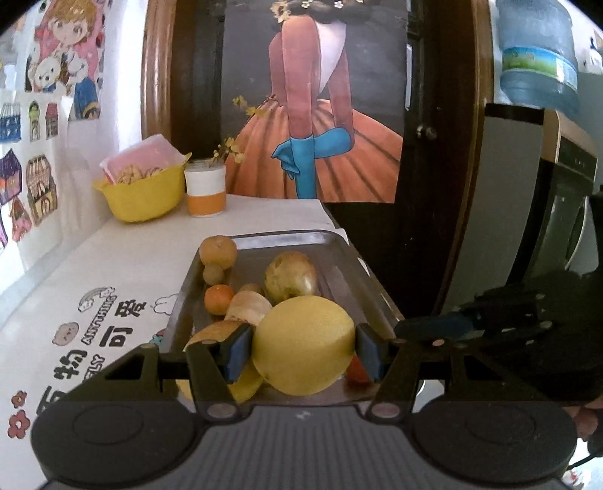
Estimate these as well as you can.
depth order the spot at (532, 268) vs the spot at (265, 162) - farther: The spot at (265, 162).
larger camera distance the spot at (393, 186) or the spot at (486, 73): The spot at (393, 186).
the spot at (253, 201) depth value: 61.2 cm.
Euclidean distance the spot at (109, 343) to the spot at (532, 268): 81.3 cm.
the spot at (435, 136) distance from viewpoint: 80.6 cm.
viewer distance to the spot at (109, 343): 21.2 cm.
